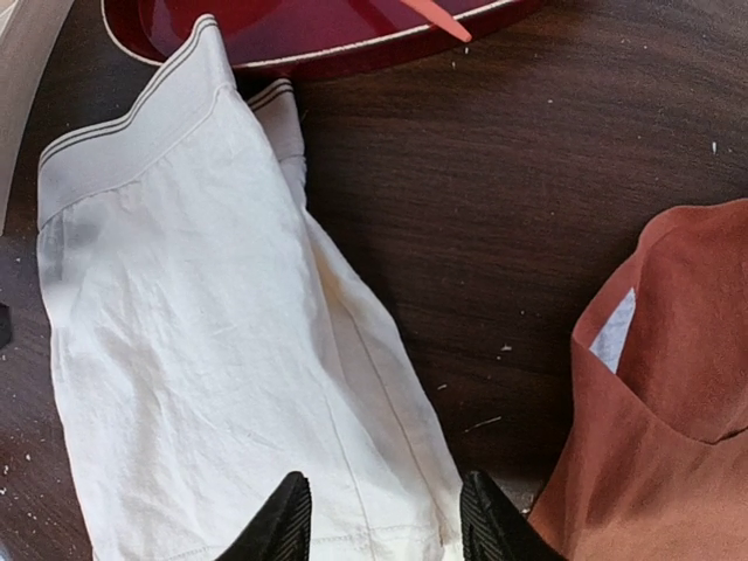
[request] Approach-axis distance from fingertips to the cream fabric at (227, 359), please. (in cm)
[reply] 5.1
[request] Is 20cm more than the distance from the fingertips to the orange garment at (648, 484)? (yes/no)
[reply] Yes
[request] How far to the left or right of where the gripper is pointing is the cream fabric at (227, 359) in cm? Use signs: + is right.
[reply] -5.8
